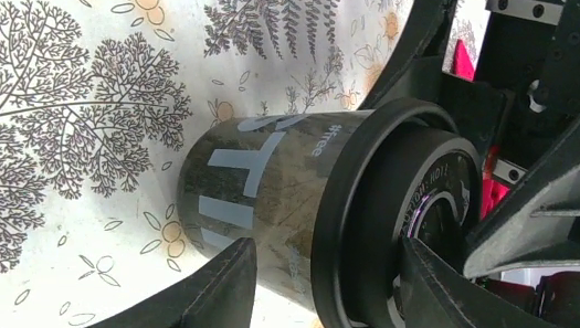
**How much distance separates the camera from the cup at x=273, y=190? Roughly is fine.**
about 16 cm

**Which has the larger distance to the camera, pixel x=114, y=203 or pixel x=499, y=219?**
pixel x=114, y=203

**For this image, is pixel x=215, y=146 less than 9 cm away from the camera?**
no

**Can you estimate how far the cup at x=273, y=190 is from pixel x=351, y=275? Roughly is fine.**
about 4 cm

